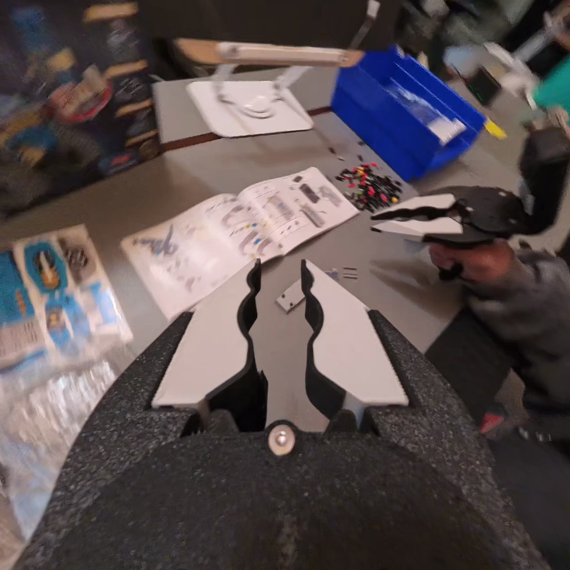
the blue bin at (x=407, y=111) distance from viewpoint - 447 mm.
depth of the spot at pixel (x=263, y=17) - 324 mm.
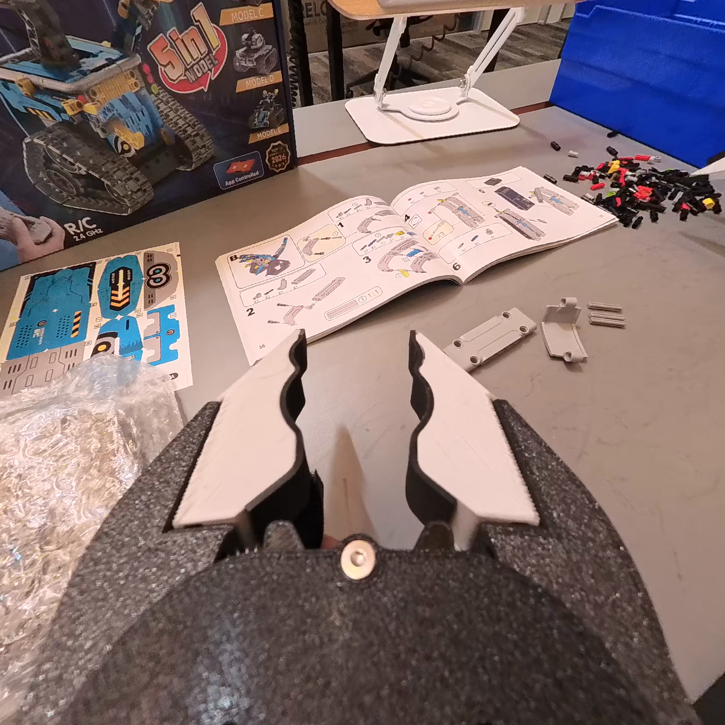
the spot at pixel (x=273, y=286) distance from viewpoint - 251 mm.
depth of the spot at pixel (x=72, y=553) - 115 mm.
